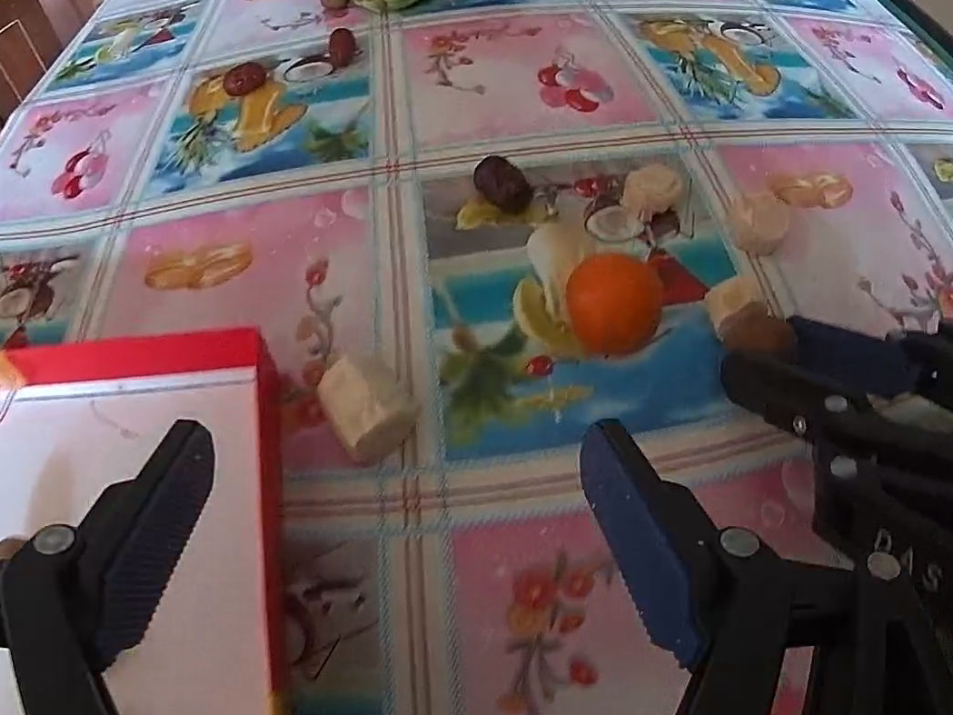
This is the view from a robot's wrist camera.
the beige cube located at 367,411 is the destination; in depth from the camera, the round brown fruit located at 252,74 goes closer
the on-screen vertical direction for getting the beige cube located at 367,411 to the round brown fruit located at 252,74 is up
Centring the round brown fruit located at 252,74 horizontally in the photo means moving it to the right.
